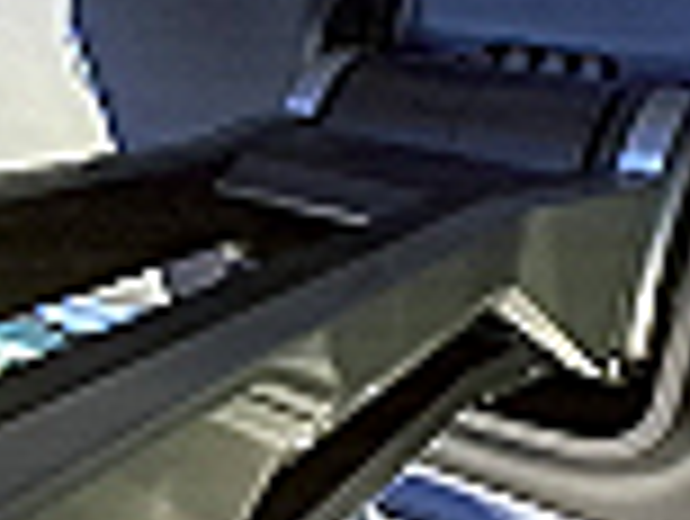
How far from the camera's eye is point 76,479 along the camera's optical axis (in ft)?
0.343

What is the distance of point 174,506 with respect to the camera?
0.130 m

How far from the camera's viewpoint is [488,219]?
0.237 meters

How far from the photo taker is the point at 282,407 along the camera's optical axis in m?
0.158

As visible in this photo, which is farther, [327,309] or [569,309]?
[569,309]

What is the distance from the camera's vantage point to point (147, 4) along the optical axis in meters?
0.548

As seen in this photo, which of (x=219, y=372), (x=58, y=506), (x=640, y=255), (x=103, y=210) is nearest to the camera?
(x=58, y=506)

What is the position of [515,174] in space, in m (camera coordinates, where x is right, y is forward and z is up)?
(0.062, 0.292, 0.031)

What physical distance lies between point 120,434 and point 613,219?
21.7cm

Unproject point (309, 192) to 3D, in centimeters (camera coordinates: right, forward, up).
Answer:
(-1.2, 27.5, 2.2)

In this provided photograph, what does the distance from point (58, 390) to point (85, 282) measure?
115 mm

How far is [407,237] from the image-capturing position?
21.7 cm

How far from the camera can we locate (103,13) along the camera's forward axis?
56.8 cm

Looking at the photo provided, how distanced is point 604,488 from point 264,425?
313mm

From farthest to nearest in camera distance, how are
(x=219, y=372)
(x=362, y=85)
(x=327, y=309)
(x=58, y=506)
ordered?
(x=362, y=85)
(x=327, y=309)
(x=219, y=372)
(x=58, y=506)

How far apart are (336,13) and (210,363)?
33.5 cm

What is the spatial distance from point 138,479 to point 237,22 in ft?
1.432

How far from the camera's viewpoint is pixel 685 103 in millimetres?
322

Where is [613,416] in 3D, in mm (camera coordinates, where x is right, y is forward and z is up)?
(132, 385, -77)

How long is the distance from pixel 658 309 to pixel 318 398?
238 millimetres

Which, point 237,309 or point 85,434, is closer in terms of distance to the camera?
point 85,434

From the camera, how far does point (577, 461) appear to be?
1.356 ft

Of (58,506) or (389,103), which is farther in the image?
(389,103)
